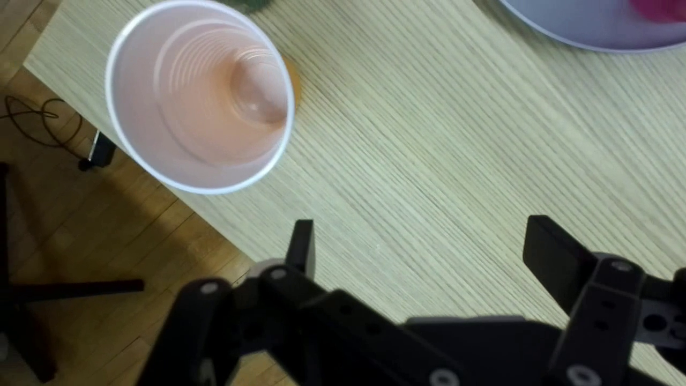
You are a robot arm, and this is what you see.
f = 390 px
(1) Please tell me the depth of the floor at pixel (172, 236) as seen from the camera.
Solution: 1146 mm
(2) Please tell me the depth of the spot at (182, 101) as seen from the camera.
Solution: 239 mm
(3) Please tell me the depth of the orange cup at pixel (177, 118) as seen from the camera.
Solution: 233 mm
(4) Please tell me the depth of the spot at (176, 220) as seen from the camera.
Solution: 1132 mm
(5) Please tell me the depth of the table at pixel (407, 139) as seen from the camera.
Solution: 308 mm
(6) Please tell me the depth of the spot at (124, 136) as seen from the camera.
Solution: 195 mm
